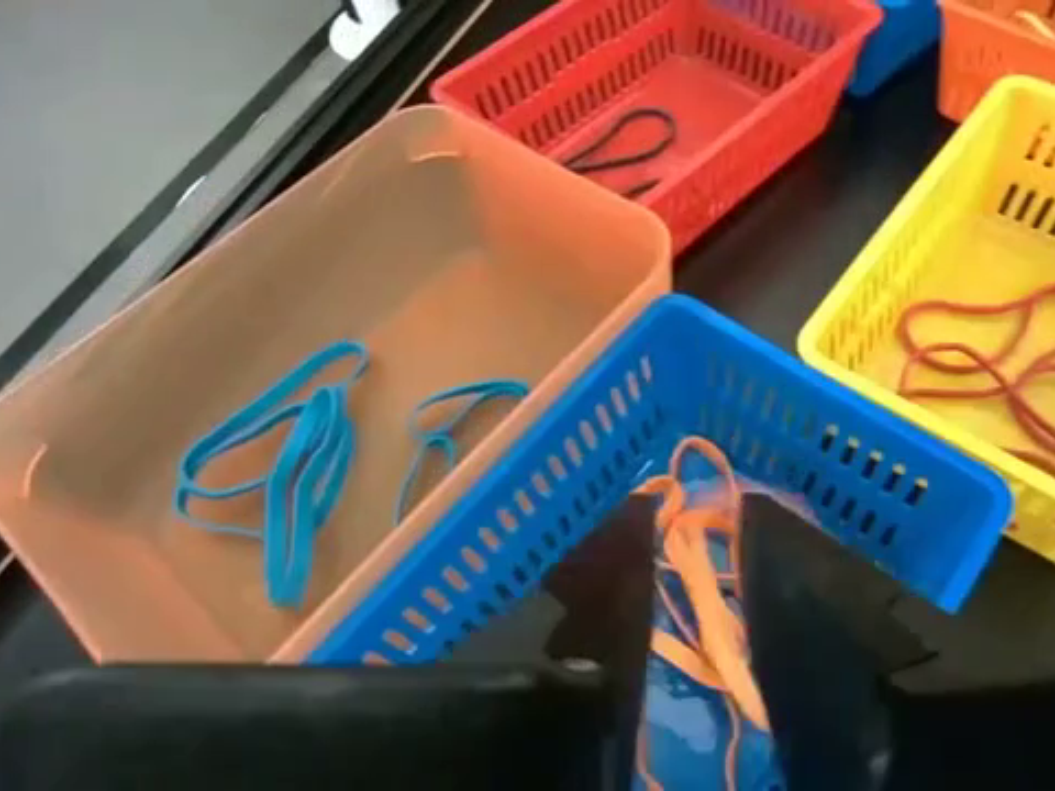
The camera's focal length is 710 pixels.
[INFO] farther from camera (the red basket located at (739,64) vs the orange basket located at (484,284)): the red basket
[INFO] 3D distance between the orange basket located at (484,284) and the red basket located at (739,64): 0.17 m
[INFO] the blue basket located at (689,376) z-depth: 0.23 m
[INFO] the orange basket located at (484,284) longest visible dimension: 0.18 m
